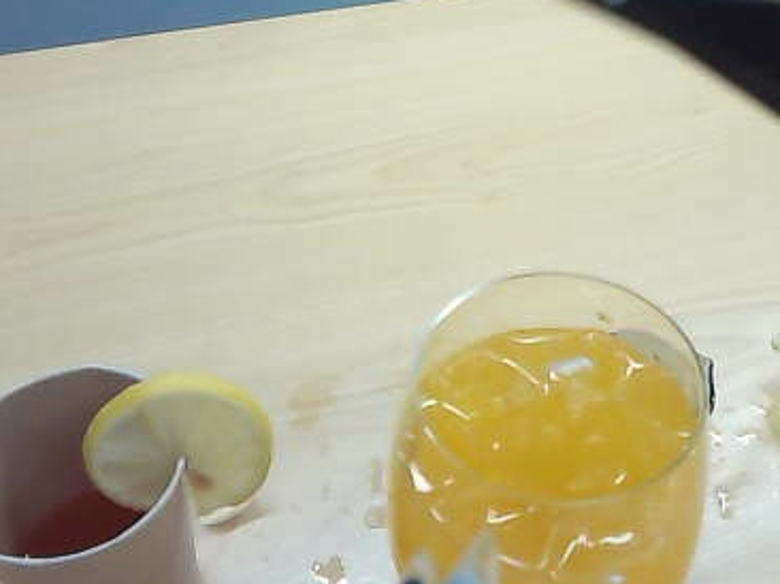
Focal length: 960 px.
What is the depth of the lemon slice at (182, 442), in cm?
29.6
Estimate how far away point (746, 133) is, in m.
0.62
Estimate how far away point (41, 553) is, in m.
0.35
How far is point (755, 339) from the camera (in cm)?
48.7
